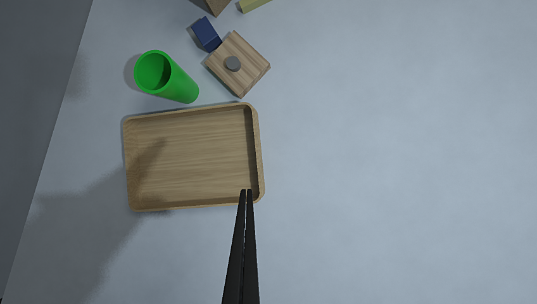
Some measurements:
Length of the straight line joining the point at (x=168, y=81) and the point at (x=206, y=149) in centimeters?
11.1
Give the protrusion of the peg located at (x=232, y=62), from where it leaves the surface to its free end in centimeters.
1.0
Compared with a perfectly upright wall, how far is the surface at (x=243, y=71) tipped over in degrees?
89
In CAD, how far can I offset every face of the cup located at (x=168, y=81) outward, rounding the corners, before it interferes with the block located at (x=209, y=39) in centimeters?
4.5
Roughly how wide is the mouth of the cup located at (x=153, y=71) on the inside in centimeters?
4.4
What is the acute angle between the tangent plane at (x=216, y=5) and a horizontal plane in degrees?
90
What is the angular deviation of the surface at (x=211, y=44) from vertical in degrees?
1
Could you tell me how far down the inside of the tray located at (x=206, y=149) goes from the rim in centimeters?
2.5
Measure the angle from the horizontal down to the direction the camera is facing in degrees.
82
